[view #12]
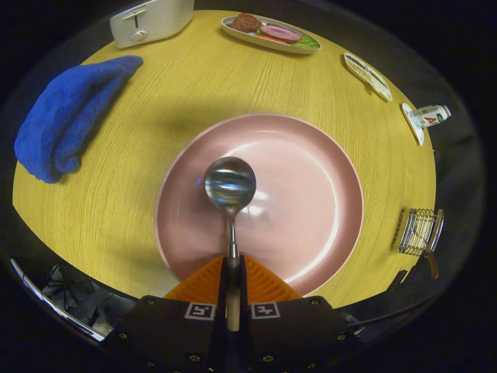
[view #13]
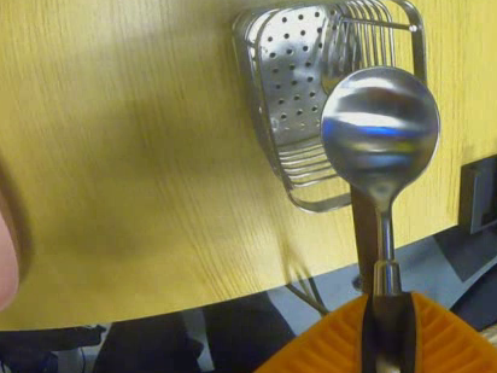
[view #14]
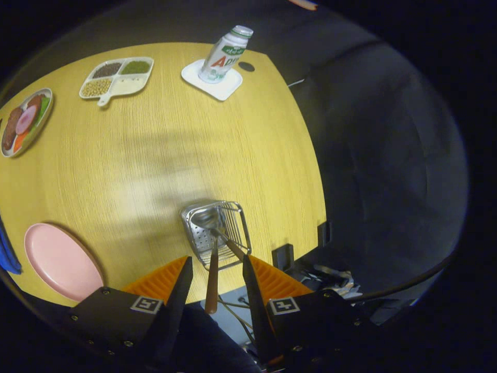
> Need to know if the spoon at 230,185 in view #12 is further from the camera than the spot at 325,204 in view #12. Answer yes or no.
No.
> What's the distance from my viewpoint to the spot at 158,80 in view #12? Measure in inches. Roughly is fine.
I'd say 6 in.
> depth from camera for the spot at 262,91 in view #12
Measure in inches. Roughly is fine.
Close to 7 in.
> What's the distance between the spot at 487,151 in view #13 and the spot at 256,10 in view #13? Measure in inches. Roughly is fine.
It's about 10 in.
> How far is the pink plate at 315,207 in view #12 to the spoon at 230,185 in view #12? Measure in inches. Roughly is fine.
Roughly 4 in.
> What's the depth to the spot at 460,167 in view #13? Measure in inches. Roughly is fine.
13 in, roughly.
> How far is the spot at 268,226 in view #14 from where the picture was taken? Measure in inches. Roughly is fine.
15 in.
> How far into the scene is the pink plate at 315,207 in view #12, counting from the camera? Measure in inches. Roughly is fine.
7 in or so.
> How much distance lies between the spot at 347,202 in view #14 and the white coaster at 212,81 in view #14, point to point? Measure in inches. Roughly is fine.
Roughly 30 in in a straight line.
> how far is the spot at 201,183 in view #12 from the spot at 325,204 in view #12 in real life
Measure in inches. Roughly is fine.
About 5 in apart.
